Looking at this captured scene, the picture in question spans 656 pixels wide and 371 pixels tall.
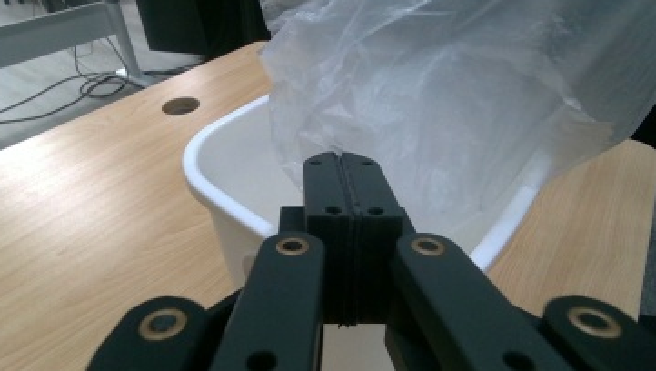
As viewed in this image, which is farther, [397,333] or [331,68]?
[331,68]

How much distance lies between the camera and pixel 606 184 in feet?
1.29

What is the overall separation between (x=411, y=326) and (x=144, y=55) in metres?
2.48

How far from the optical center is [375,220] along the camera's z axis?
0.09 metres

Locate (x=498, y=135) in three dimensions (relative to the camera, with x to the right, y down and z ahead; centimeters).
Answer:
(6.2, -1.8, 14.6)

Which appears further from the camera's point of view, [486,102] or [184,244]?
[184,244]

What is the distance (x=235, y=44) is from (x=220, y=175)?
1.76 meters

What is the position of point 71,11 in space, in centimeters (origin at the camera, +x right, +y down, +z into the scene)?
(-108.4, -73.4, 164.2)

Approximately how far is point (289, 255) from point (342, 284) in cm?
2.0

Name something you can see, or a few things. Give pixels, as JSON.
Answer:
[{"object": "bag film", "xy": [437, 90]}]

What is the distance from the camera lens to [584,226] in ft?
1.14

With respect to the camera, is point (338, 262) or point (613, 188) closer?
point (338, 262)

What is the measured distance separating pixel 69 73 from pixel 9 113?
1.422ft

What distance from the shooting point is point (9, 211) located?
35.5cm

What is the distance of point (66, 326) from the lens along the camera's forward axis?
10.42 inches

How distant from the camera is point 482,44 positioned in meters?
0.14

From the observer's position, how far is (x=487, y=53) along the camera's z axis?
141mm

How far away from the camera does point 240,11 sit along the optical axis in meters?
1.62
